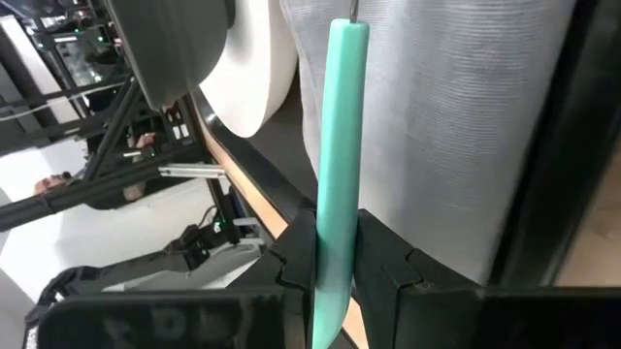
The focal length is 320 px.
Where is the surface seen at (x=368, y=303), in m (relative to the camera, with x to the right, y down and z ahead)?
(0.015, 0.034, 0.081)

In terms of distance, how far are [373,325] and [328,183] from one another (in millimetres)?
37

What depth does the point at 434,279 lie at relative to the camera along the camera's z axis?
0.198 feet

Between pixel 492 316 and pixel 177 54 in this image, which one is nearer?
pixel 492 316

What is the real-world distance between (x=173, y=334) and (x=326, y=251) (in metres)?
0.055

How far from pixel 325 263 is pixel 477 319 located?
0.176ft

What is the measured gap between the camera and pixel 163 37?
0.176m

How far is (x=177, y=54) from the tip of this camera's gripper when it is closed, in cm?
14.8

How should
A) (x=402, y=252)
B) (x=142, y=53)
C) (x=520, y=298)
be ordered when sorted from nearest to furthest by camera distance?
1. (x=520, y=298)
2. (x=402, y=252)
3. (x=142, y=53)

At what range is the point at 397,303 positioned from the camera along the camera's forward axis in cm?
6.0

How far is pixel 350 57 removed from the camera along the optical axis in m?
0.081

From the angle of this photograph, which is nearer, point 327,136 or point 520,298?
point 520,298

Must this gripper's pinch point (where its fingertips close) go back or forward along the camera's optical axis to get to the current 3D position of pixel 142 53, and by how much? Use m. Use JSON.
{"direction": "forward", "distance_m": 0.063}

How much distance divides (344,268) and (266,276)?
1.27 inches

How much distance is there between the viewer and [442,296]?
4.4 centimetres

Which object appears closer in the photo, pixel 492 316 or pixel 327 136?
pixel 492 316

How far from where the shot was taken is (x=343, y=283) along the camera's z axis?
0.089m

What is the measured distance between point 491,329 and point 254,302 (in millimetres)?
27

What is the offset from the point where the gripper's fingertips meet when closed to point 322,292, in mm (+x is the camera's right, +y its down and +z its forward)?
(-7, 15, -20)

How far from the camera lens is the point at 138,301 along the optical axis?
3.5 centimetres

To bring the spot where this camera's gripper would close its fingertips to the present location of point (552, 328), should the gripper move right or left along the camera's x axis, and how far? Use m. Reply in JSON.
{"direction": "right", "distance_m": 0.018}

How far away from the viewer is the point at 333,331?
0.305 ft

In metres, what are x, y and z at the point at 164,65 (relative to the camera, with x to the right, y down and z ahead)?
(-0.085, -0.063, 0.184)

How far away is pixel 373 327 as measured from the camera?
0.077 m

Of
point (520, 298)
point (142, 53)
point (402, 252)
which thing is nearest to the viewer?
point (520, 298)

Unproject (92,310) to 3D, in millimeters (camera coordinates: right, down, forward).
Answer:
(-24, 15, 35)
